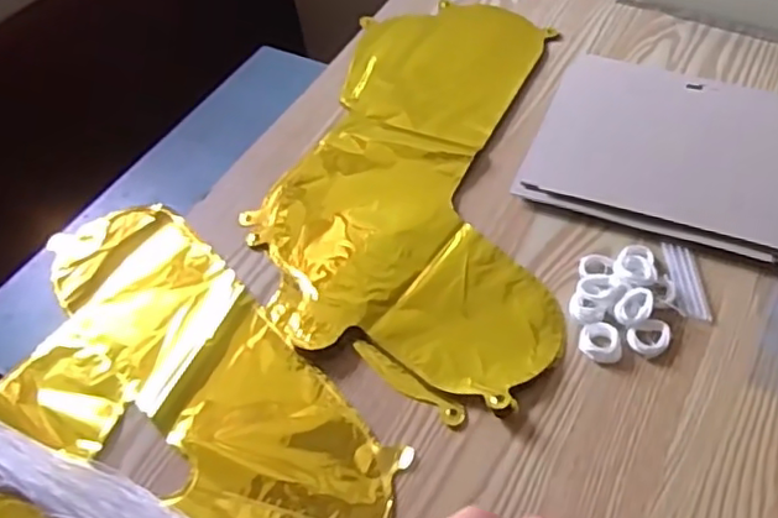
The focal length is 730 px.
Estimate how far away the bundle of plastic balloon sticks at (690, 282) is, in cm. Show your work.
Endpoints: (674, 243), (696, 320)
True span ≈ 5.6 cm
Span in pixels = √((696 − 674)² + (320 − 243)²) = 80 px
Distance from the camera = focal length × true span ÷ span in pixels = 730 × 5.6 ÷ 80 = 51.1 cm
